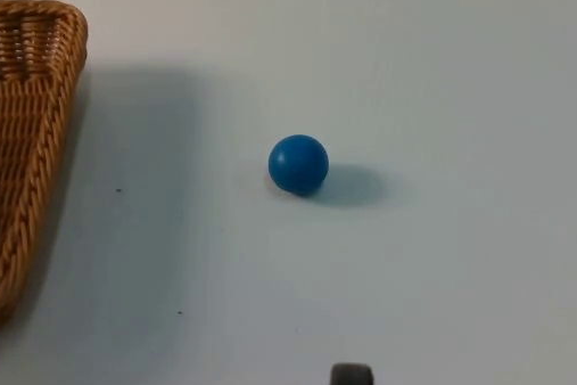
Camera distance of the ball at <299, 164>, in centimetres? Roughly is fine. 49
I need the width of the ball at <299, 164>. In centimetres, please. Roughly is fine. 4
